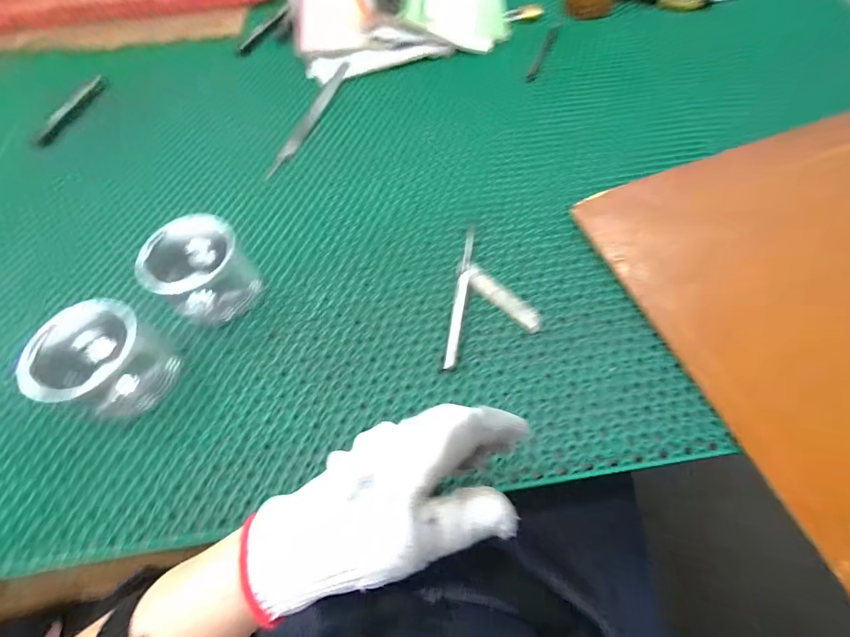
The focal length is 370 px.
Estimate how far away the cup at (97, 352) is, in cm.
31.2
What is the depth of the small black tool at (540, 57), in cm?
54.7
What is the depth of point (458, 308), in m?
0.352
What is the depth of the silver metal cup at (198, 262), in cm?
35.0
